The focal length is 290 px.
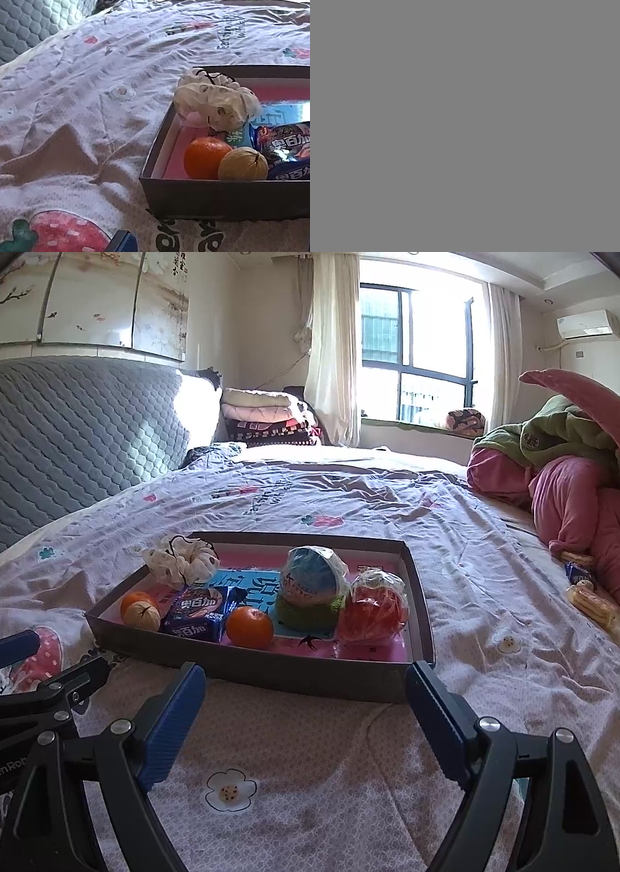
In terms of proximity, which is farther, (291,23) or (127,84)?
(291,23)

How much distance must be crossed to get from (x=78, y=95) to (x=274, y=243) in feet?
1.036

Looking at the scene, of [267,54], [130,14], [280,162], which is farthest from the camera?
[130,14]

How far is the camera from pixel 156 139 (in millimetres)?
234

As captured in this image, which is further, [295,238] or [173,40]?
[173,40]

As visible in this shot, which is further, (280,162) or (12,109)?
(12,109)

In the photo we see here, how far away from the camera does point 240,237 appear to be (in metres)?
0.167

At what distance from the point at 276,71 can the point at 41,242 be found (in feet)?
1.076

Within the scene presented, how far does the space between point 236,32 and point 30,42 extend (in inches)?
25.43

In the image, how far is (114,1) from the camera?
49.97 inches

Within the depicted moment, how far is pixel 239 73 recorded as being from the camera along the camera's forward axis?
360 mm

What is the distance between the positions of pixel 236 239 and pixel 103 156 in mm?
167

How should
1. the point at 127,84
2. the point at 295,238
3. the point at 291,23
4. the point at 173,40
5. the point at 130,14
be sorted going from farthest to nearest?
the point at 130,14 > the point at 291,23 > the point at 173,40 > the point at 127,84 > the point at 295,238

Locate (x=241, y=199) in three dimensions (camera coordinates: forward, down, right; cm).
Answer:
(17.6, 4.7, 5.6)

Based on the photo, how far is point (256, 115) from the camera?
261 mm

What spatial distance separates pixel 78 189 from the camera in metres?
0.253

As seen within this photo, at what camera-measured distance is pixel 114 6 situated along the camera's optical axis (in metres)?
0.935

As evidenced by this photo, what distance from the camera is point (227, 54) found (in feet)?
1.576

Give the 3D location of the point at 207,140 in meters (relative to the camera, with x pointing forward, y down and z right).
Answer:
(0.214, 0.011, 0.040)

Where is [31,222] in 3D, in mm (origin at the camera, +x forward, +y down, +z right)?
(203, 71, -101)

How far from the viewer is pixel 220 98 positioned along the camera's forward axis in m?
0.248

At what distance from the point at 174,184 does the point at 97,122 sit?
17.3 centimetres

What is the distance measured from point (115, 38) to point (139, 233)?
0.524 m
